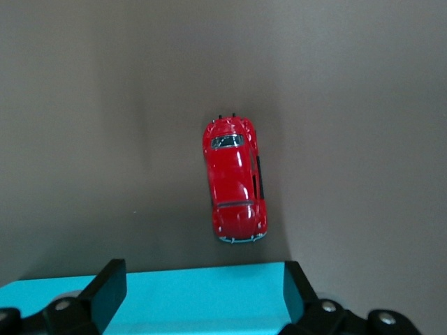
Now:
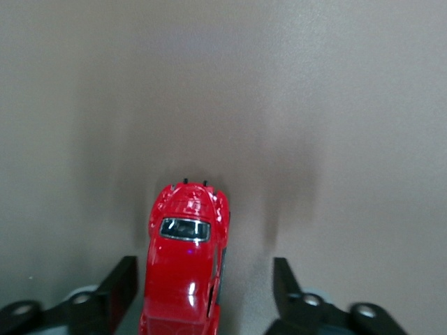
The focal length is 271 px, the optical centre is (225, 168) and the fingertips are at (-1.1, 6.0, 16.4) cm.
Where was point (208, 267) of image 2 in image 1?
[247, 162]
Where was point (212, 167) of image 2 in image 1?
[236, 103]
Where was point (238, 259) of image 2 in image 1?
[270, 162]
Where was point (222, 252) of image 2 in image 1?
[256, 157]
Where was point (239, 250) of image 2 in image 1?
[269, 155]
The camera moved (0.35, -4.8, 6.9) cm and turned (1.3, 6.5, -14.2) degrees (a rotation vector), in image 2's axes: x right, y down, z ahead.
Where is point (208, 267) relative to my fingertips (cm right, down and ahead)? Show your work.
Same point in image 1: (247, 162)
Lens distortion: small
With the camera's turn undone = (247, 162) rotated by (-1.3, -6.5, 14.2) degrees = (217, 170)
Disparity in y = 170 - 267 = -97 px
Pixels from centre = 170 - 168 = 2 px
Depth = (focal length * move down - pixels from centre * move ahead) / disparity = (271 * (-4.8) - 2 * 6.9) / (-97) = (-1300.8 - 13.8) / (-97) = -1314.6 / (-97) = 13.6 cm
Right of the camera = (x - centre x) * depth / focal length = (208 - 225) * 13.6 / 271 = -0.9 cm
Down from the camera = (y - centre y) * depth / focal length = (267 - 168) * 13.6 / 271 = 5.0 cm
From the fingertips = (right, down, depth) - fingertips = (-0.9, 5.0, 13.6) - (-1.1, 6.0, 16.4) = (0.2, -1.0, -2.8) cm
Between the fingers? maybe
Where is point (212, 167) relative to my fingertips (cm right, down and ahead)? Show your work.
Same point in image 1: (236, 103)
Lens distortion: small
With the camera's turn undone = (236, 103) rotated by (-1.3, -6.5, 14.2) degrees = (220, 110)
Disparity in y = 110 - 167 = -57 px
Pixels from centre = 110 - 168 = -58 px
Depth = (focal length * move down - pixels from centre * move ahead) / disparity = (271 * (-4.8) - (-58) * 6.9) / (-57) = (-1300.8 - (-400.2)) / (-57) = -900.6 / (-57) = 15.8 cm
Right of the camera = (x - centre x) * depth / focal length = (212 - 225) * 15.8 / 271 = -0.8 cm
Down from the camera = (y - centre y) * depth / focal length = (167 - 168) * 15.8 / 271 = -0.1 cm
From the fingertips = (right, down, depth) - fingertips = (-0.8, -0.1, 15.8) - (-1.1, 6.0, 16.4) = (0.3, -6.1, -0.6) cm
Between the fingers? no
